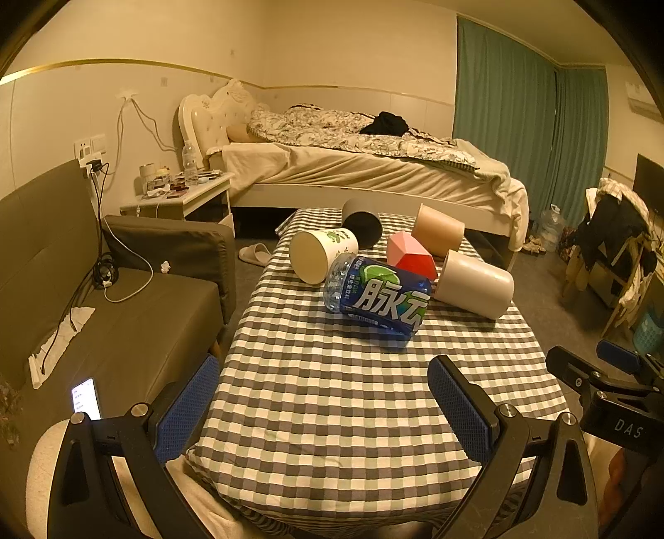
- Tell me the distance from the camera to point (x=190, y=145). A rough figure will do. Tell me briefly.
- The photo places point (x=190, y=145) at a depth of 34 inches.
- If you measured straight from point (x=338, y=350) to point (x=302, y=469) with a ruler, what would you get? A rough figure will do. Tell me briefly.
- Straight-line distance, point (x=338, y=350) to point (x=302, y=469): 5 inches.
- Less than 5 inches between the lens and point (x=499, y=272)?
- no
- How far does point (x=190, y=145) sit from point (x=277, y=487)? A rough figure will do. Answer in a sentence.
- Measured point to point, point (x=277, y=487) and point (x=190, y=145) are 46 inches apart.
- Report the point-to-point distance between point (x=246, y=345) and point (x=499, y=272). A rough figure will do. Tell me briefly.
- The distance of point (x=246, y=345) from point (x=499, y=272) is about 13 inches.
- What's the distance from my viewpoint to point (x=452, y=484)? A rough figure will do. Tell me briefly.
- The photo places point (x=452, y=484) at a depth of 5 inches.
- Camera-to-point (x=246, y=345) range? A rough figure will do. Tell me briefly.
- The camera sees point (x=246, y=345) at a depth of 10 inches.
